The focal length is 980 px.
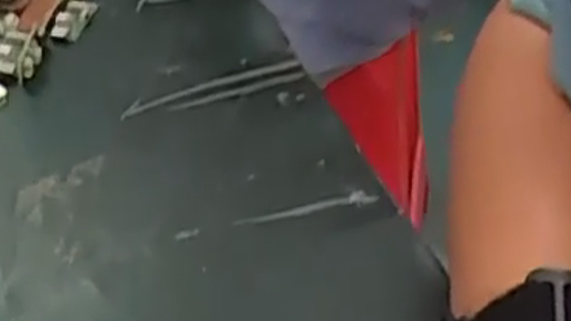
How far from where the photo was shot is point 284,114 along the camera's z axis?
0.443 metres

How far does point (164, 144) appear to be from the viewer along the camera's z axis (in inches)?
17.02

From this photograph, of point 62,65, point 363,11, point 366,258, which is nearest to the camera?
point 366,258

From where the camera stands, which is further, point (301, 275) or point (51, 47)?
point (51, 47)

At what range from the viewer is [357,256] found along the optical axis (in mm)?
380

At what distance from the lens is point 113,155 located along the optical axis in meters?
0.423

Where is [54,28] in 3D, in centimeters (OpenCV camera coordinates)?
(-11.4, -6.5, 47.8)

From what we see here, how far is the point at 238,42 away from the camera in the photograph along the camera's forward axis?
0.472 metres

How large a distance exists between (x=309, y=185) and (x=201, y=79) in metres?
0.082

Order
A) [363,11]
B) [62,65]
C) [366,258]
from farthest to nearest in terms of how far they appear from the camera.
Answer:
[363,11]
[62,65]
[366,258]

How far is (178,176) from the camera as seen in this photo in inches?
16.37

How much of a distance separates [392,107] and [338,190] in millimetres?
582

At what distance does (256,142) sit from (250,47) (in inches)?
2.37

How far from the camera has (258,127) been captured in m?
0.439

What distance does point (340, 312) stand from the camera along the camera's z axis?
1.193ft

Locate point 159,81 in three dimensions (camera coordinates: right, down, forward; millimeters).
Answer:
(-59, -37, 454)

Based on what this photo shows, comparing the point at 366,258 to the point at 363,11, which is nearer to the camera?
the point at 366,258

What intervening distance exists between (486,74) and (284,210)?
9.7 centimetres

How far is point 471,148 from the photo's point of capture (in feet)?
1.203

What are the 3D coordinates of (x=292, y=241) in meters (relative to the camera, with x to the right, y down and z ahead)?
(0.003, 0.032, 0.391)

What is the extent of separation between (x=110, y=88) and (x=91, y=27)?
57 mm

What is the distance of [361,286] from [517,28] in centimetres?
11.8

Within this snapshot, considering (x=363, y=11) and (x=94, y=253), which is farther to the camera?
(x=363, y=11)
